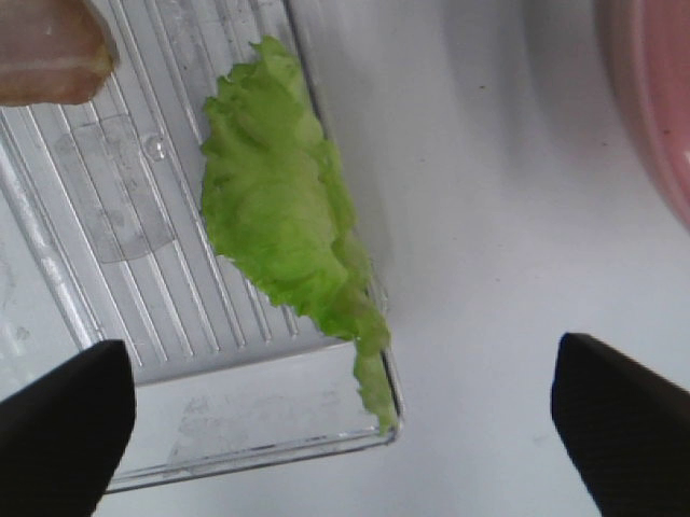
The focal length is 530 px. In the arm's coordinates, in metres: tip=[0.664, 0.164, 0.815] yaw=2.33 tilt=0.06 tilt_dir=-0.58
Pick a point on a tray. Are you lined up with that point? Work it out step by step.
Tray: at (97, 204)
Where the gripper would land: (349, 283)
Offset right in the picture ~ -0.099 m
Offset up in the picture ~ 0.008 m
Picture right, in the arm's axes = (cos(yaw), sin(yaw)) = (cos(2.33), sin(2.33)) = (-0.688, 0.725)
Picture up, in the arm's axes = (-sin(yaw), cos(yaw)) = (-0.725, -0.688)
Move = offset right * picture right + offset up * picture up = -0.099 * (-0.688, 0.725) + 0.008 * (-0.725, -0.688) = (0.062, -0.077) m
Goal = tip + move = (0.664, 0.164) + (0.062, -0.077) = (0.726, 0.087) m
Length of the move = sqrt(0.062**2 + (-0.077)**2) = 0.099 m
Lined up (within 0.02 m)? 0.099 >= 0.02, so no
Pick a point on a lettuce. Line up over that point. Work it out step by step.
Lettuce: at (276, 204)
Where the gripper would land: (349, 283)
Offset right in the picture ~ -0.027 m
Offset up in the picture ~ 0.015 m
Picture right, in the arm's axes = (cos(yaw), sin(yaw)) = (cos(2.33), sin(2.33)) = (-0.688, 0.725)
Picture up, in the arm's axes = (-sin(yaw), cos(yaw)) = (-0.725, -0.688)
Move = offset right * picture right + offset up * picture up = -0.027 * (-0.688, 0.725) + 0.015 * (-0.725, -0.688) = (0.008, -0.030) m
Goal = tip + move = (0.664, 0.164) + (0.008, -0.030) = (0.672, 0.134) m
Length of the move = sqrt(0.008**2 + (-0.030)**2) = 0.031 m
Lined up to begin with (within 0.02 m)? 0.031 >= 0.02, so no
